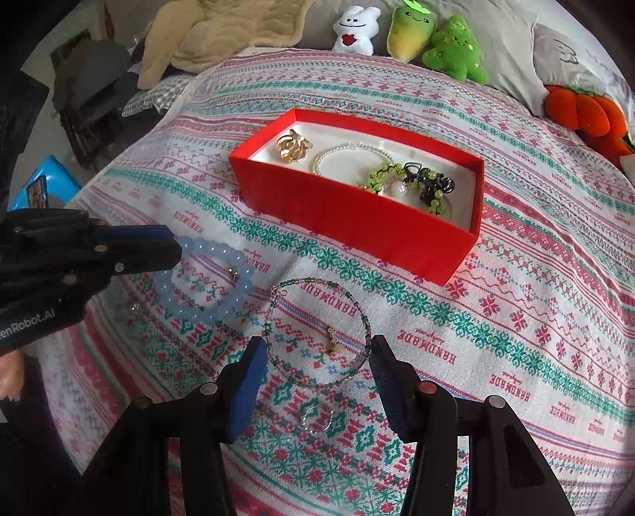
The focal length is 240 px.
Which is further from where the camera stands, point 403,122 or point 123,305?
point 403,122

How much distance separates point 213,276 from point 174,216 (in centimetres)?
7.8

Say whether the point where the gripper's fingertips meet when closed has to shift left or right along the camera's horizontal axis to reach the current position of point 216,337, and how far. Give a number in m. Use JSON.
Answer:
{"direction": "left", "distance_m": 0.069}

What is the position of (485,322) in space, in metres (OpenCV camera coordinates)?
(0.115, 0.030, 0.139)

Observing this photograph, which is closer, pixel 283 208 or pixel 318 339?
pixel 318 339

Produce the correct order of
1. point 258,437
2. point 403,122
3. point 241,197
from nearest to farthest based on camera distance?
1. point 258,437
2. point 241,197
3. point 403,122

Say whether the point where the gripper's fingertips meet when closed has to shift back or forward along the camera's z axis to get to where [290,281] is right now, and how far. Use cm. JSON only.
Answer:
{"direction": "forward", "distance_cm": 3.6}

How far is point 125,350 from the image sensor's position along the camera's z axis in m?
0.137

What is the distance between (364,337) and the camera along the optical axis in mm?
144

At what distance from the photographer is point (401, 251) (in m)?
0.152

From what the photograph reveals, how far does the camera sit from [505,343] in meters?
0.127

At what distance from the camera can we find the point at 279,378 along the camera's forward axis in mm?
136

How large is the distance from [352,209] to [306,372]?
10.2 centimetres

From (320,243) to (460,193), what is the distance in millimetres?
110

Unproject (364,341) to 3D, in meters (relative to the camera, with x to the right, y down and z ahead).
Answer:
(0.028, 0.038, 0.144)

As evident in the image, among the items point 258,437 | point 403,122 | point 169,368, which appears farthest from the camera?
point 403,122

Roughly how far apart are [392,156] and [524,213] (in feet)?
0.488

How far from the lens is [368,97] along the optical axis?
295 mm

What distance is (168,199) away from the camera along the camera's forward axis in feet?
0.656

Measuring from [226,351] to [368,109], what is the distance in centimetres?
30.3

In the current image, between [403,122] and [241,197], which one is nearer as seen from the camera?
[241,197]

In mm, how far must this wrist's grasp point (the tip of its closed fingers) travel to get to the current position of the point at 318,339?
18

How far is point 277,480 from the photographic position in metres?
0.095

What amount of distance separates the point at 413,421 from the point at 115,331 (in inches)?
8.27

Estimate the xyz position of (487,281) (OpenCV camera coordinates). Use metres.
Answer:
(0.127, 0.002, 0.153)

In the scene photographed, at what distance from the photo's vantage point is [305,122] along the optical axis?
0.656ft

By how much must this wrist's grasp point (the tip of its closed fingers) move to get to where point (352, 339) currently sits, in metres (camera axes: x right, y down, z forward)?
(0.020, 0.001, 0.017)
